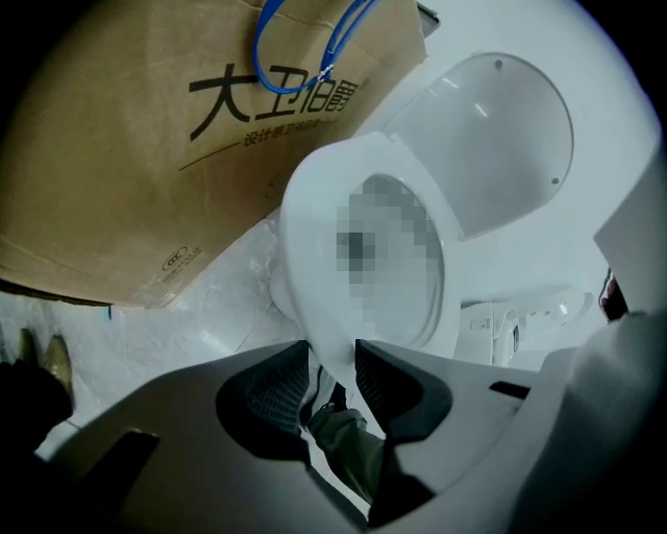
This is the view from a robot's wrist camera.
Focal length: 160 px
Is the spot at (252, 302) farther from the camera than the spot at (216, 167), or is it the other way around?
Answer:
the spot at (252, 302)
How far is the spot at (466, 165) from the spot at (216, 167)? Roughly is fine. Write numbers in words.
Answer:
forty-seven centimetres
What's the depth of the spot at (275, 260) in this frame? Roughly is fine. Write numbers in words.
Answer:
forty-seven centimetres
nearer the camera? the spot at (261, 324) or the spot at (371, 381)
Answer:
the spot at (371, 381)
